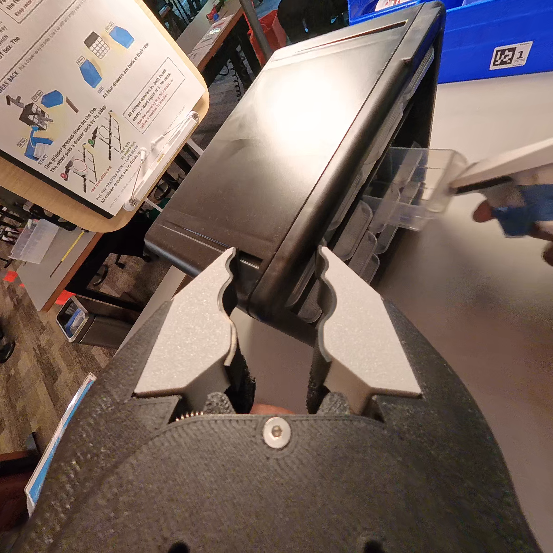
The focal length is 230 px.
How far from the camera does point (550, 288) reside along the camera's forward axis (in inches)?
9.44

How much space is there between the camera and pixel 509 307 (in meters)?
0.25

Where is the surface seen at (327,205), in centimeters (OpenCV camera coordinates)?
(3.1, -4.3, 14.2)

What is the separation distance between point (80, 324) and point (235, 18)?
2.28m

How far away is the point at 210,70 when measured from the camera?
1584mm

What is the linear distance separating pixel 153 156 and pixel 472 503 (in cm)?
50.1

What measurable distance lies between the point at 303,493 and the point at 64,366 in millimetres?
2916

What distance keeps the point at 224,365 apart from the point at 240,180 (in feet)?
0.51

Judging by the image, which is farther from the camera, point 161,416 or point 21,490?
point 21,490

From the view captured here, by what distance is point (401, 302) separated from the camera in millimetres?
296

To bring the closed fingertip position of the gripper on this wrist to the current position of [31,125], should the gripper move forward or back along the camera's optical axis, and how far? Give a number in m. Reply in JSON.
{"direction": "forward", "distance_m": 0.151}

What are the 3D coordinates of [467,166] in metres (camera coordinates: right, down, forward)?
(0.147, -0.085, 0.179)

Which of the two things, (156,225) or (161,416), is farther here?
(156,225)

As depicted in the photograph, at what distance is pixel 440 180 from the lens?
0.587 feet

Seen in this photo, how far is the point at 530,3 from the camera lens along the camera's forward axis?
285mm

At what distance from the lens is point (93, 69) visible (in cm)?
32.8

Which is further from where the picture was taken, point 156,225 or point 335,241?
point 156,225

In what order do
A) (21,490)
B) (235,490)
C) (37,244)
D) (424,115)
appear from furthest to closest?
(21,490) > (37,244) > (424,115) > (235,490)

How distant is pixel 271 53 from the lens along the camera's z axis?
0.58 meters

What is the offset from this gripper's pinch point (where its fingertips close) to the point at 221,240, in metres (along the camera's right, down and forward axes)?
(-0.039, -0.010, 0.013)

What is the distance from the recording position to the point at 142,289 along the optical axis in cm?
205.2

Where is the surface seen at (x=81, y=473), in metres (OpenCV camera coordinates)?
(-0.040, 0.040, 0.048)

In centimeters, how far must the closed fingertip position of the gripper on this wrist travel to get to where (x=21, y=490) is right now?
269.0

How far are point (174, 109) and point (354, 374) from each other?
1.653 feet

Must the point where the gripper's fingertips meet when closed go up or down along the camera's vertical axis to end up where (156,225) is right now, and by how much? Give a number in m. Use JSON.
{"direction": "up", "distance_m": 0.031}

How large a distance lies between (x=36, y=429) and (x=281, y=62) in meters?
2.98

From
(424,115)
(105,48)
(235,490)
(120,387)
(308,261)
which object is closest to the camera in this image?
(235,490)
